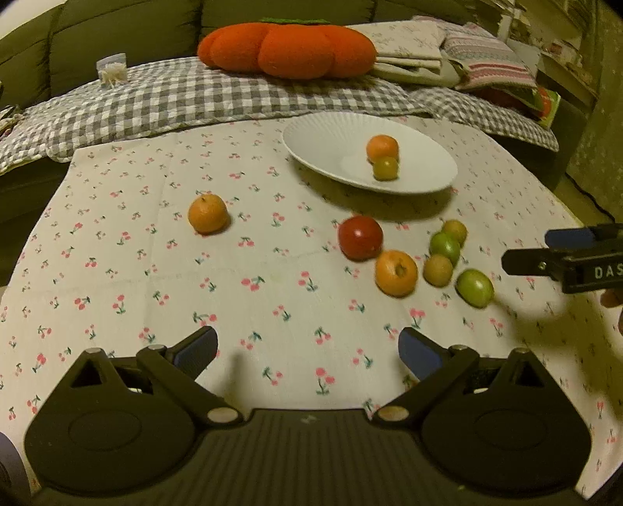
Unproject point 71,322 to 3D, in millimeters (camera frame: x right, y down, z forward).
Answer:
(-191, 49, 172)

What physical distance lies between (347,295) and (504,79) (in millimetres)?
790

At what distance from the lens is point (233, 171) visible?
322 millimetres

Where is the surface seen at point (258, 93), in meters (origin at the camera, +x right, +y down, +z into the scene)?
(-0.081, -0.275, 0.417)

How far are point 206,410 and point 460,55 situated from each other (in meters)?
0.90

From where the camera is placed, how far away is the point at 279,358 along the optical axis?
0.18 metres

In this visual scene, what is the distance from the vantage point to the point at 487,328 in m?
0.20

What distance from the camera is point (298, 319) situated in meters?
0.20

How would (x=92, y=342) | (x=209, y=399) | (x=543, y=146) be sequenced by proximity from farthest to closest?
1. (x=543, y=146)
2. (x=92, y=342)
3. (x=209, y=399)

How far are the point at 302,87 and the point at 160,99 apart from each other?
245mm

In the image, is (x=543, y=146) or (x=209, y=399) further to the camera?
(x=543, y=146)

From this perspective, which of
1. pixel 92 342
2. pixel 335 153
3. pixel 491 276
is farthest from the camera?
pixel 335 153

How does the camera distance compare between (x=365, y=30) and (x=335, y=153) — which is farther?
(x=365, y=30)

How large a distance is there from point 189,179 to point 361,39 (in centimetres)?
43.0

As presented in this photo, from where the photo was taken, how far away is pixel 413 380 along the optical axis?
169 millimetres

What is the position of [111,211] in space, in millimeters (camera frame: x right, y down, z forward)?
(-216, -55, 263)

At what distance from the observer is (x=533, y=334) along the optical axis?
0.633 ft

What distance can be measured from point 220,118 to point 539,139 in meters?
0.86

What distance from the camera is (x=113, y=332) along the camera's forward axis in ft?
0.57

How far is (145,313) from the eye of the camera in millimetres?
189

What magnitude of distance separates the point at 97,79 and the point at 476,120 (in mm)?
1084

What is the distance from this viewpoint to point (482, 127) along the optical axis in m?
0.54
